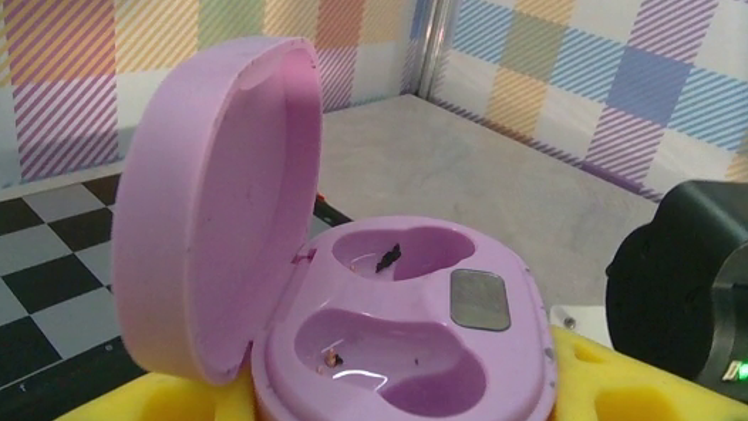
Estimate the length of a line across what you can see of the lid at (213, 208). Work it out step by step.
Real span ≈ 3.9 cm
Endpoints: (177, 374), (250, 38)
Span in the image = √((250 - 177)² + (374 - 38)²) = 344 px
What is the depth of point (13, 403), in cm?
25.1
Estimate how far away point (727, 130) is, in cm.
70.7
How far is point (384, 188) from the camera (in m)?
0.593
